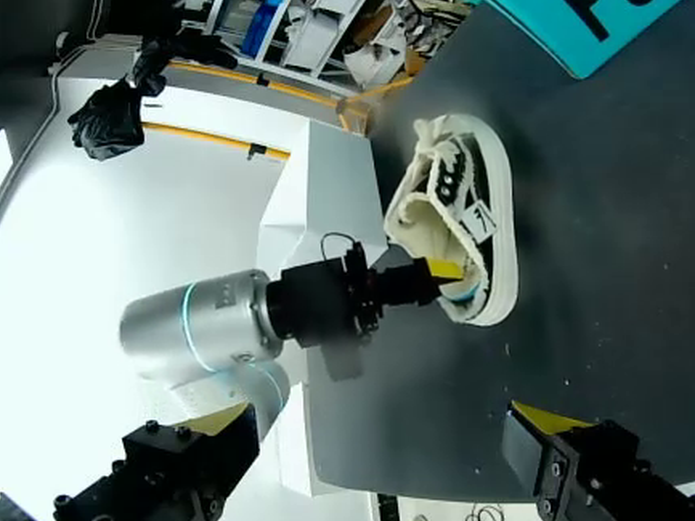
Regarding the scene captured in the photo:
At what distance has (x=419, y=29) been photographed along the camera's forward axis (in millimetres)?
1473

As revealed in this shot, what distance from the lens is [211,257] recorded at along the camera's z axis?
5.529 ft

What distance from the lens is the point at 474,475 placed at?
29.5cm

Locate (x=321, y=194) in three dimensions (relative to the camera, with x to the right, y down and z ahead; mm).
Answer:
(-43, -107, 547)

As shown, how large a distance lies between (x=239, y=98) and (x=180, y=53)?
55.7cm

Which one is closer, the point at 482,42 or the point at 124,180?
the point at 482,42

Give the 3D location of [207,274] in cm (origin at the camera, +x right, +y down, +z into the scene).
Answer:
(-72.2, 6.2, 164.8)

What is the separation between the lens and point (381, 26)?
1940 mm

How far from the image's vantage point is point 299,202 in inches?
32.44

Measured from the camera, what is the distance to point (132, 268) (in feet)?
4.850

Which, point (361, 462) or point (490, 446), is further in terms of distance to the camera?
point (361, 462)

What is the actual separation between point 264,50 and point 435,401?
2386 millimetres

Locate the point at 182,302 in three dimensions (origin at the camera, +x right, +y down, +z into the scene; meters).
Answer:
(-0.171, 0.039, 0.318)

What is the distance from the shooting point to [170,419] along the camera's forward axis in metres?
1.287

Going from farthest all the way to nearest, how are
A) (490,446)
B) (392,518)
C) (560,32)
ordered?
1. (392,518)
2. (490,446)
3. (560,32)

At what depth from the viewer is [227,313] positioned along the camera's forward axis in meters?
0.303

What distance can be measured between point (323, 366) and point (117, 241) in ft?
4.695

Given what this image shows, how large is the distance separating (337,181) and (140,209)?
150.7 cm

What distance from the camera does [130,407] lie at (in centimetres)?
123.5

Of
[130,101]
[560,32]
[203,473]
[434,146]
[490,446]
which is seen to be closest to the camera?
[203,473]

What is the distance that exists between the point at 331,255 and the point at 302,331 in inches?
9.56

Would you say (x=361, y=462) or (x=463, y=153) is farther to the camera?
(x=361, y=462)

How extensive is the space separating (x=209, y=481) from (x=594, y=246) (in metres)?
0.305
